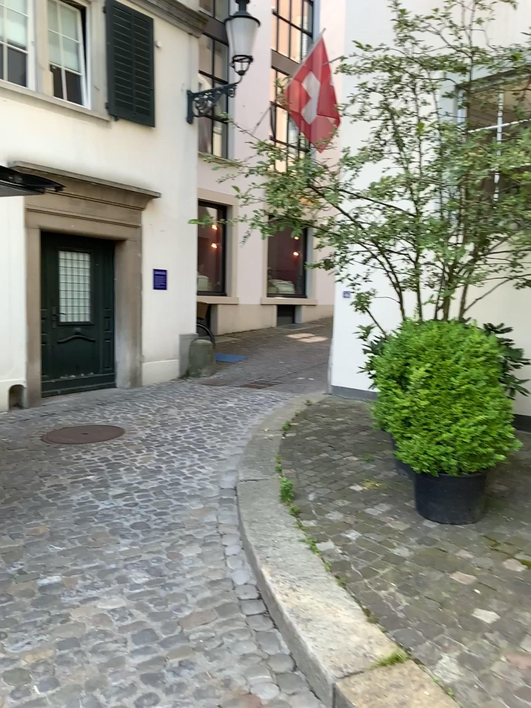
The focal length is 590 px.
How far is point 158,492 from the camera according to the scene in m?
3.88

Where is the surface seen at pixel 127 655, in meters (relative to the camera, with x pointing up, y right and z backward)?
(-1.13, -0.52, -2.19)

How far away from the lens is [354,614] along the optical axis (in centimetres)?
231

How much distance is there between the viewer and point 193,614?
247cm

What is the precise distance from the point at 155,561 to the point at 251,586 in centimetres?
54

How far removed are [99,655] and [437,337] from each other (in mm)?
2158

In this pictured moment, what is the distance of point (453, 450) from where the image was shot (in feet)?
10.0

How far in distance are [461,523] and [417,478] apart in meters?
0.35

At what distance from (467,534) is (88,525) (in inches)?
81.1

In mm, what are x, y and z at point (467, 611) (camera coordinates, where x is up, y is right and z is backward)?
(-1015, 786, -2309)

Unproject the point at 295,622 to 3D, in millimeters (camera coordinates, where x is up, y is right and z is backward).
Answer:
(-1056, 114, -2305)

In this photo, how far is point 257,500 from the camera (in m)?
3.57

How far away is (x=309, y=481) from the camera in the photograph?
12.6 feet

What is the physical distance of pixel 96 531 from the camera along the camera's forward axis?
129 inches

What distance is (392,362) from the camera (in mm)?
3215

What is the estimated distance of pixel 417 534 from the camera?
3.01m
